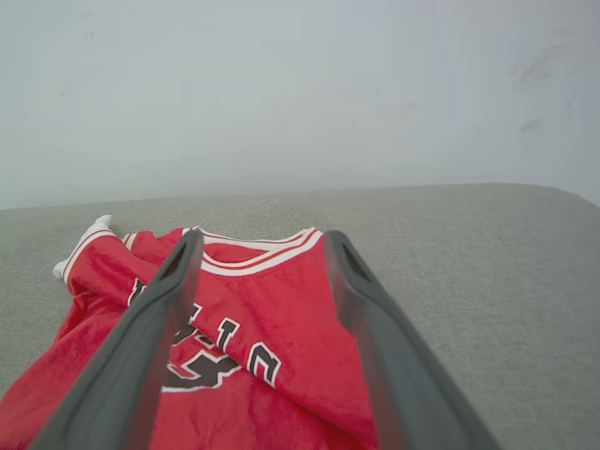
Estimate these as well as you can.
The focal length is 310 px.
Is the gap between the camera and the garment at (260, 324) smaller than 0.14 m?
No
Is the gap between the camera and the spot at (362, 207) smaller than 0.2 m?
No
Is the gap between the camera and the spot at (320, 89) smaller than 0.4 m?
No
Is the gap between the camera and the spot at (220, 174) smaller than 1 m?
Yes
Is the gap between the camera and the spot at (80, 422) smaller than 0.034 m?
No
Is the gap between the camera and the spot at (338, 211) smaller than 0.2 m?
No
